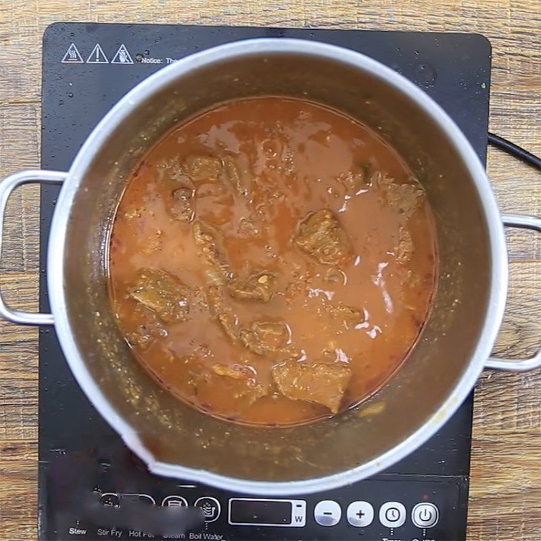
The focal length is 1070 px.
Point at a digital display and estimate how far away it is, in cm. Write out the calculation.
Pixel: (260, 512)
Edge pixels: (229, 511), (291, 512)
Apparent size = sqrt((291 - 229)**2 + (512 - 511)**2) = 62 px
True size ~ 3.8 cm
Depth = focal length * true size / apparent size = 1070 * 3.8 / 62 = 65.6 cm
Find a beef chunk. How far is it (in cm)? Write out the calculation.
Pixel: (313, 382)
Edge pixels: (272, 376), (347, 386)
Apparent size = sqrt((347 - 272)**2 + (386 - 376)**2) = 76 px
True size ~ 4.5 cm
Depth = focal length * true size / apparent size = 1070 * 4.5 / 76 = 63.4 cm
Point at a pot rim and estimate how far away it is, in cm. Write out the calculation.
Pixel: (250, 51)
Edge pixels: (61, 197), (497, 328)
Apparent size = sqrt((497 - 61)**2 + (328 - 197)**2) = 455 px
True size ~ 24.6 cm
Depth = focal length * true size / apparent size = 1070 * 24.6 / 455 = 57.9 cm
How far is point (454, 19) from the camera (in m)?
0.657
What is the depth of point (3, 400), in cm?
66.1
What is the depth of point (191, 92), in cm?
61.0
